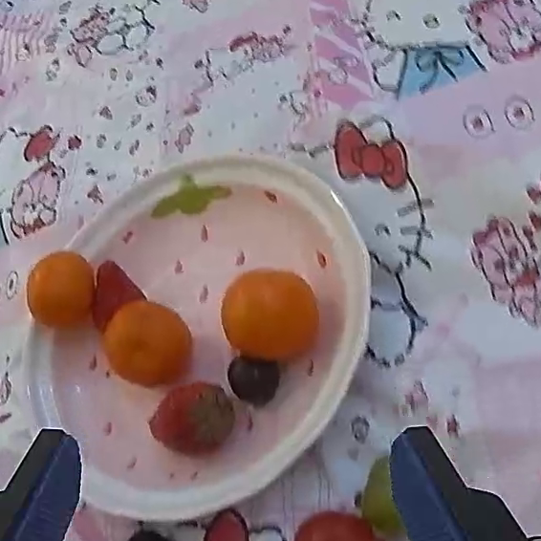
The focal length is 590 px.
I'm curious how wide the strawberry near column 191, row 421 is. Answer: roughly 1.4 in
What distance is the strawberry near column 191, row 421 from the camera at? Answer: roughly 10.1 in
